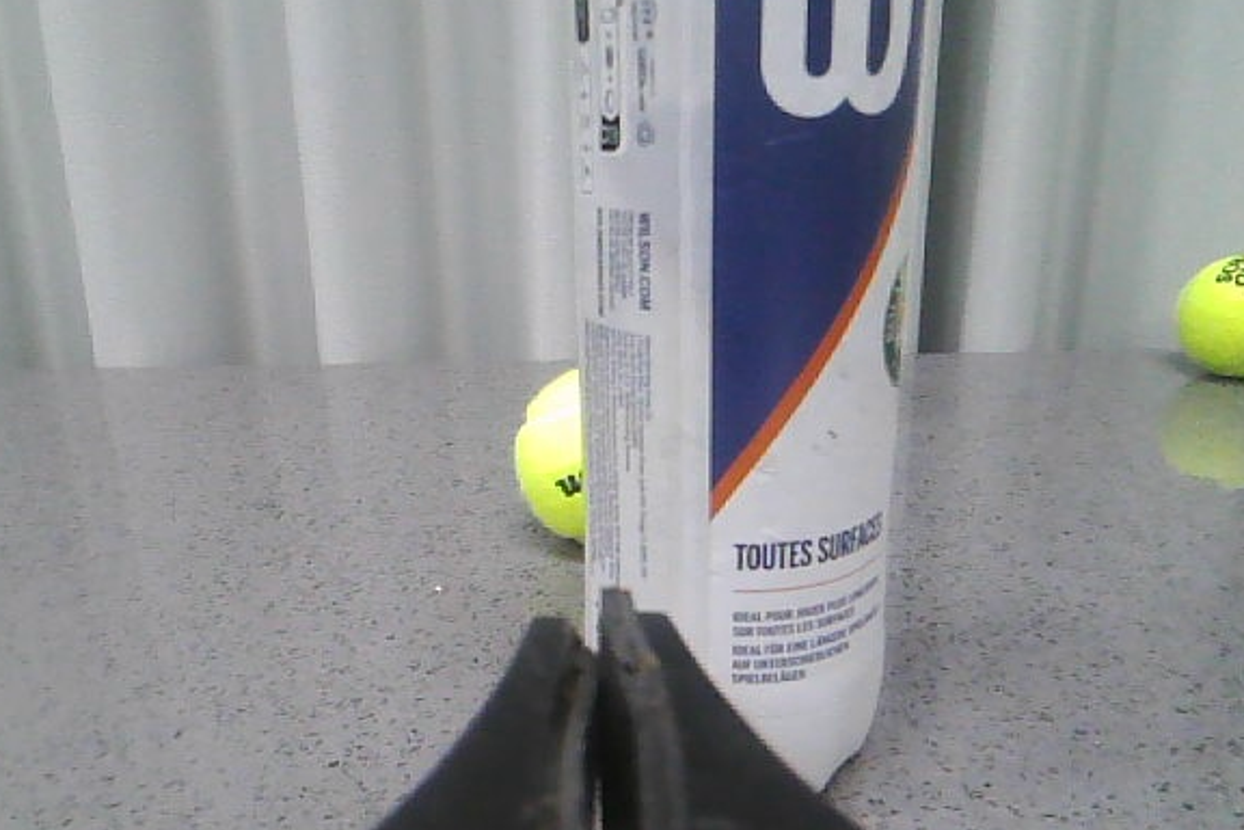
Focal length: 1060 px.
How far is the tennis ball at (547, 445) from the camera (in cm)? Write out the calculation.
Actual span ≈ 5.5 cm
Edge pixels: (545, 384), (552, 533)
Span in pixels = √((552 - 545)² + (533 - 384)²) = 149 px
Distance = focal length · actual span / span in pixels = 1060 · 5.5 / 149 = 39.1 cm
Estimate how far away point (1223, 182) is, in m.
0.627
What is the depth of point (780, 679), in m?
0.236
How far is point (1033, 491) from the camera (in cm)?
44.0
